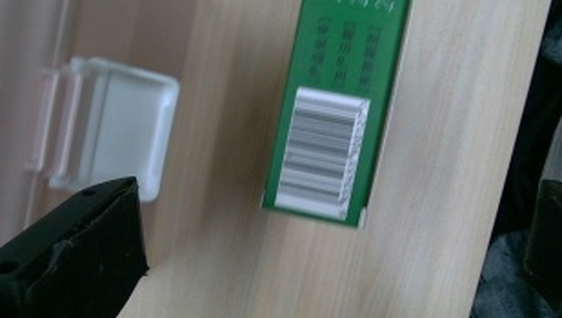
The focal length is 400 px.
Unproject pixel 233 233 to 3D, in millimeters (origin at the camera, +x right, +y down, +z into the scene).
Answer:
(-29, 47, 248)

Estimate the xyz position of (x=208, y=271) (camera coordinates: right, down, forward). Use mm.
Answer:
(-46, 72, 250)

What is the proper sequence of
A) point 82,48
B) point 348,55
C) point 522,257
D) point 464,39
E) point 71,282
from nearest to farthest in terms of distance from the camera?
point 71,282 → point 348,55 → point 82,48 → point 464,39 → point 522,257

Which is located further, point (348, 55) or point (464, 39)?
point (464, 39)

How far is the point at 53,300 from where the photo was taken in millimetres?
63

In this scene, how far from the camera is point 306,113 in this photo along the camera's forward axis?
10.3cm

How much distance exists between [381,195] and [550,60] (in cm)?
17.8

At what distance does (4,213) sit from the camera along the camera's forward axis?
0.386 ft

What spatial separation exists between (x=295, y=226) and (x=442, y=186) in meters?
0.09

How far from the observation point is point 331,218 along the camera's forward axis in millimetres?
103

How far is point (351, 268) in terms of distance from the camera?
242mm

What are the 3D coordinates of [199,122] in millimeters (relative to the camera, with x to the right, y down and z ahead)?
(-50, -22, 247)

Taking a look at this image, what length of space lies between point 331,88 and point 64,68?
0.08 metres

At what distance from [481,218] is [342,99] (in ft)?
0.58

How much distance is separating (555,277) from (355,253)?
0.17m

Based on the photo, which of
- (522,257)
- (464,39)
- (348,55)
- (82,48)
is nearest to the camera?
(348,55)

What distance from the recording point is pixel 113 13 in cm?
15.5

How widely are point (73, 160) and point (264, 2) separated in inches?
6.17

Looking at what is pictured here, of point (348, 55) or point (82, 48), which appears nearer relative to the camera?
point (348, 55)

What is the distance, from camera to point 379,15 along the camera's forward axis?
10.0cm

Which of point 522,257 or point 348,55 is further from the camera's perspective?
point 522,257

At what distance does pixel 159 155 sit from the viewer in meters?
0.15

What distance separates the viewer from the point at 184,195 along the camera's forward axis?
0.817 feet
